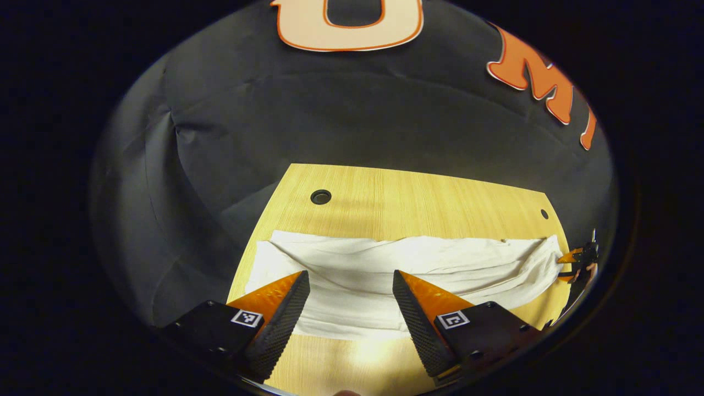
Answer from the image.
(1) Given the spot at (445, 186) and the spot at (485, 215), return the one farther from the camera.
Solution: the spot at (445, 186)
(2) Which has the larger distance to the camera, the spot at (344, 87) or the spot at (389, 135)?
Solution: the spot at (389, 135)
(3) From the camera's point of view, is the spot at (274, 299) more than 2 inches away? (yes/no)
Solution: yes
(4) Give the depth of the spot at (433, 176) relative to the camera. Report lengths in inches.
Solution: 19.7 inches
(5) Given 21 inches, is the spot at (260, 255) nearer the camera than that? (yes/no)
Solution: yes
